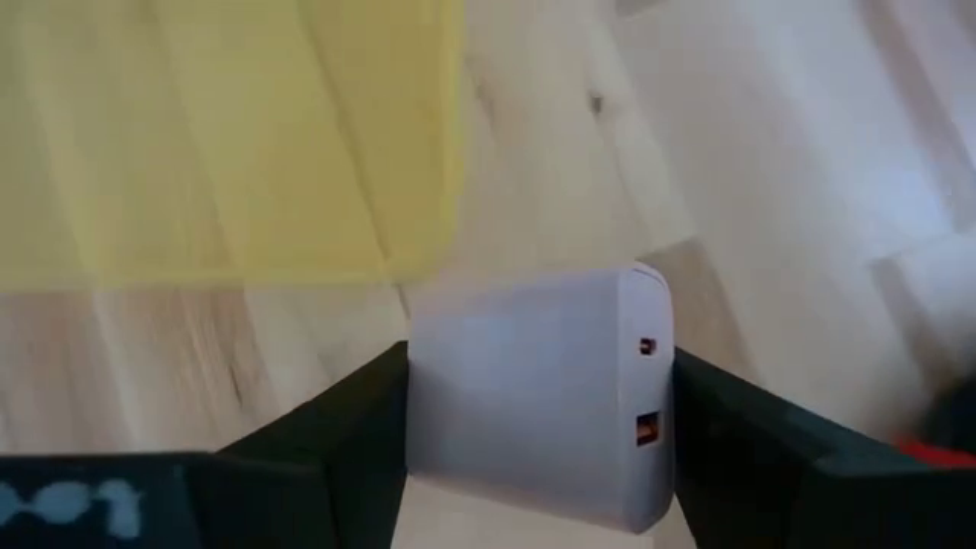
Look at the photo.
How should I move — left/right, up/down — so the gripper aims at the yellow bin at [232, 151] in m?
To aim the arm at the yellow bin, jog it 0.090 m left and 0.041 m up.

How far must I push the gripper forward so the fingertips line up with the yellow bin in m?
The gripper's remaining advance to be level with the yellow bin is 0.058 m.

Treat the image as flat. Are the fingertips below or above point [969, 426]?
In the image, the fingertips are above point [969, 426].

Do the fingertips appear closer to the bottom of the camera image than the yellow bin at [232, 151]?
Yes.

